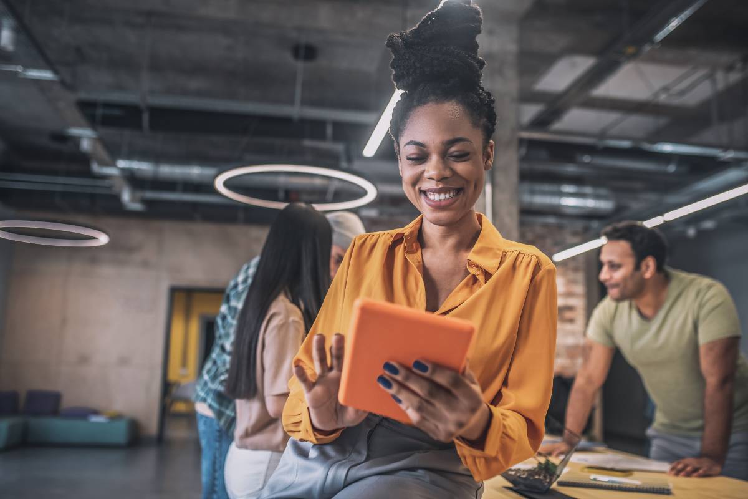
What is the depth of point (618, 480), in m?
2.195
